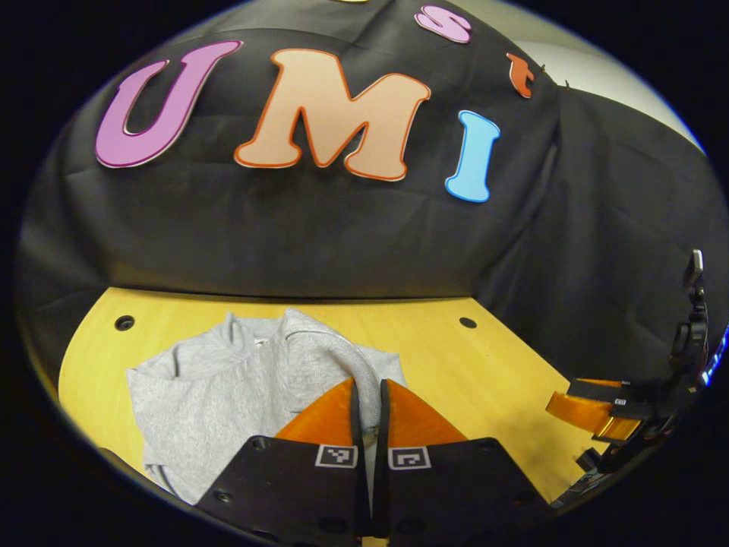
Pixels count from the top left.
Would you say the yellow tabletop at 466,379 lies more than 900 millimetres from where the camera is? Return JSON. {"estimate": false}
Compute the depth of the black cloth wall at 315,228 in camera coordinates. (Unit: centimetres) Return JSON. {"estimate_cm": 43.1}
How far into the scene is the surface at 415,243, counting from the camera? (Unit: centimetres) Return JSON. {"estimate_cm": 51.1}
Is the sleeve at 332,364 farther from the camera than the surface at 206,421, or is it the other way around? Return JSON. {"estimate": "surface at 206,421"}
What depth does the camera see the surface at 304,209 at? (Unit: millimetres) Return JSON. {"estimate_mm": 407}
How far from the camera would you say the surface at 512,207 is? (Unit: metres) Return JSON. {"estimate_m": 0.546}
